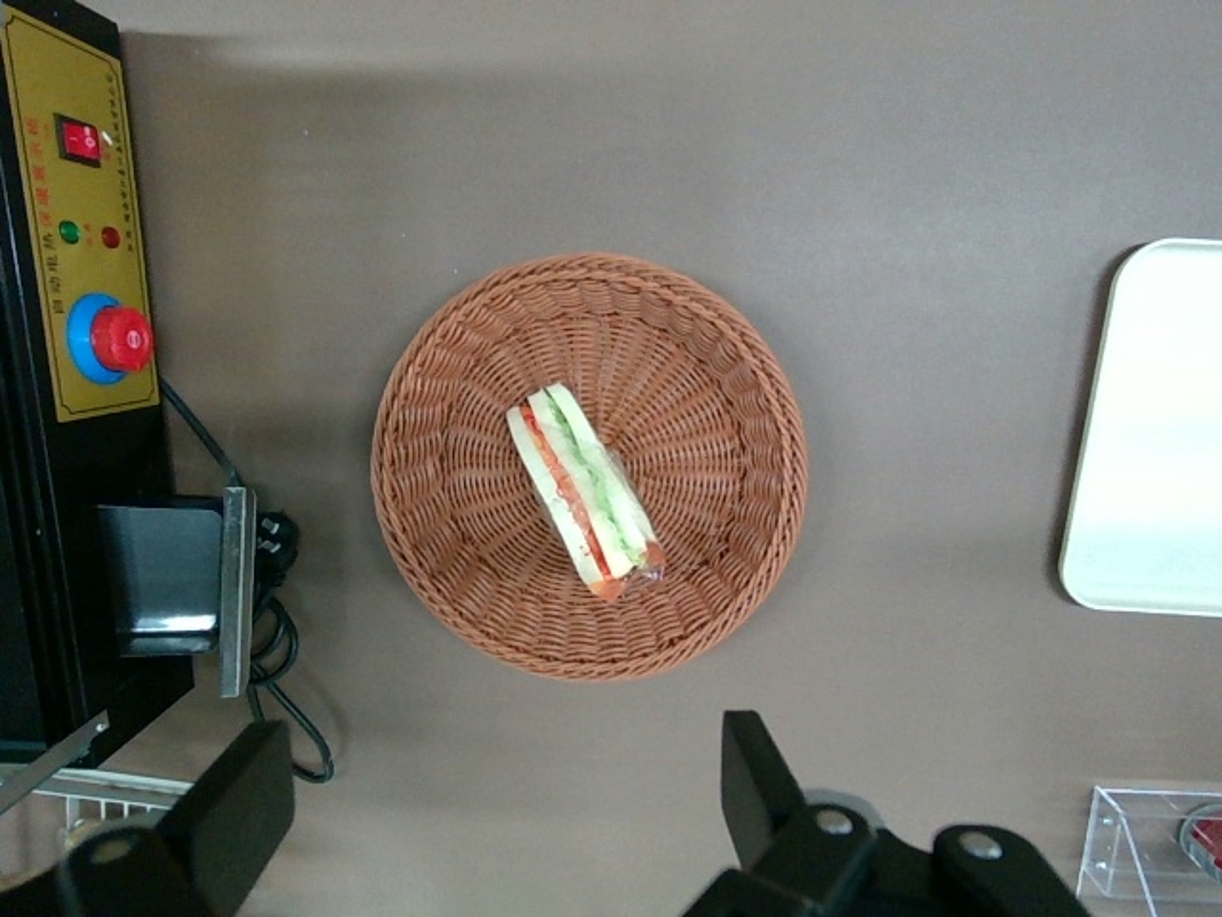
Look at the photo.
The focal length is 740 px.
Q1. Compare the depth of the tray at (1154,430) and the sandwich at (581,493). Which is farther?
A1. tray

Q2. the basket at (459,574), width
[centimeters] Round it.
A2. 29

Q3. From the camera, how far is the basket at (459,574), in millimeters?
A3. 538

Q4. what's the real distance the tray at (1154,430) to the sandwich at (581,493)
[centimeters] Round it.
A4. 41

